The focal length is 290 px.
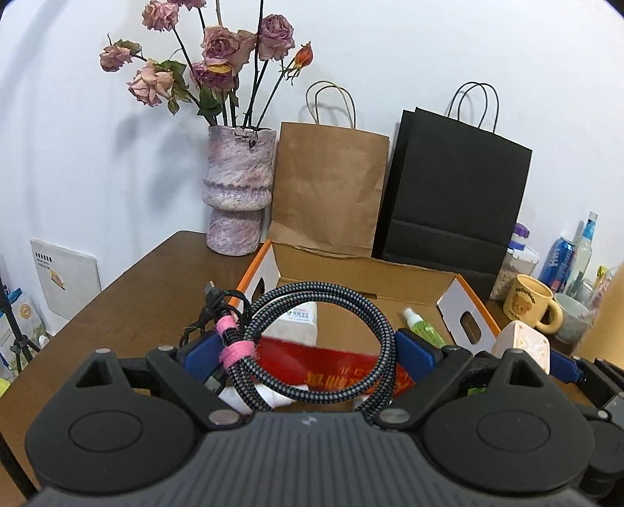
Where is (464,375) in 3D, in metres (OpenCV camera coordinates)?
(0.050, 0.038, 0.080)

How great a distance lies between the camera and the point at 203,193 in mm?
503

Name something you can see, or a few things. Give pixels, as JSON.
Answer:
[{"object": "pink tie", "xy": [232, 347]}, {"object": "cable", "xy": [312, 347]}]

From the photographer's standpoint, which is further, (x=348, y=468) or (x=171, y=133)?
(x=171, y=133)

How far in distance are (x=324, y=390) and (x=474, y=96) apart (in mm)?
616

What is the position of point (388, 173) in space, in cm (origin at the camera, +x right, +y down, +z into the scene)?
(15.8, -17.6, 55.9)

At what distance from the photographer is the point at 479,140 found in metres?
0.420

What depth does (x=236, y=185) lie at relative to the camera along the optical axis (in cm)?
47.6

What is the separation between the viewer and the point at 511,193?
440mm

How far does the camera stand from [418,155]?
1.463ft

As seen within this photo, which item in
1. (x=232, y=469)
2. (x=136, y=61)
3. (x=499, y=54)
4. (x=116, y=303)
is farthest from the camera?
(x=136, y=61)

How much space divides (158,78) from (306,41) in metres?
0.309

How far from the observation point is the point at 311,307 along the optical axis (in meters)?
0.359

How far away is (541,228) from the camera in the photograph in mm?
570

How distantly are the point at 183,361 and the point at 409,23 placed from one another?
667 mm

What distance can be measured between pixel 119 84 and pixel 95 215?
0.377 meters

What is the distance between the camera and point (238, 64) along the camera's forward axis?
0.341m

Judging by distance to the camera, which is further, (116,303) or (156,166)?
(156,166)
